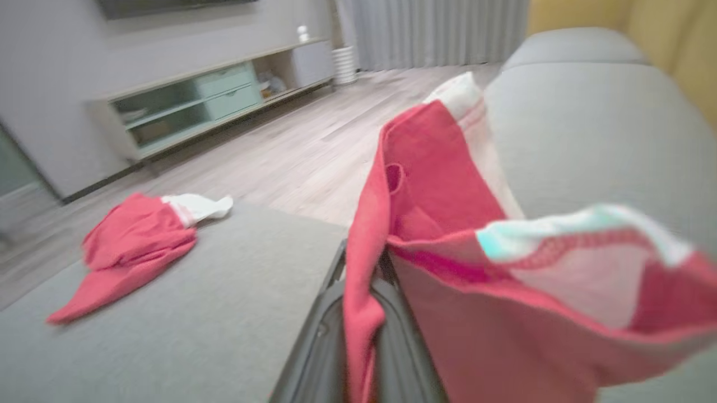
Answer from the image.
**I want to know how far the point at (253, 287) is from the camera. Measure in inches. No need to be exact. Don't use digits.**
twelve inches

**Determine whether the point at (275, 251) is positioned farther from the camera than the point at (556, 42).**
no

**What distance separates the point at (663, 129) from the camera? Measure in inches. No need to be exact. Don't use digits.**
nineteen inches

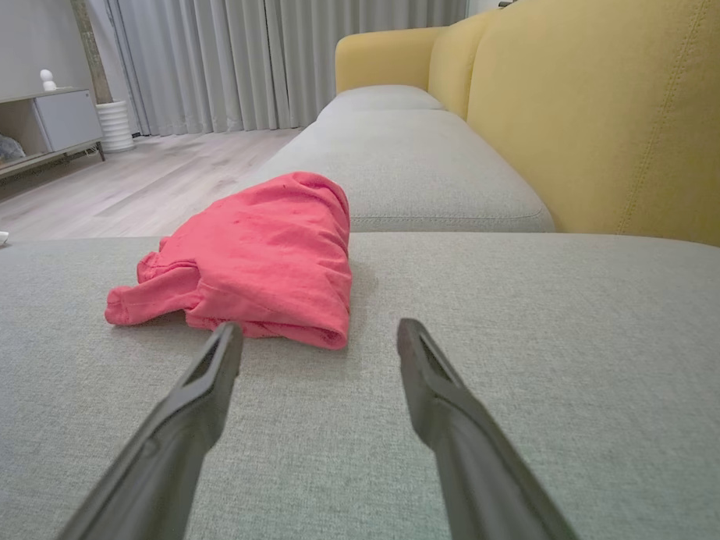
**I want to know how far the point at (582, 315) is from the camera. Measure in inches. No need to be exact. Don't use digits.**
eleven inches

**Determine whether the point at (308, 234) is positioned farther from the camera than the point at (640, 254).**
no

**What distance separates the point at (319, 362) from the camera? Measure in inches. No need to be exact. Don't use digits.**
nine inches

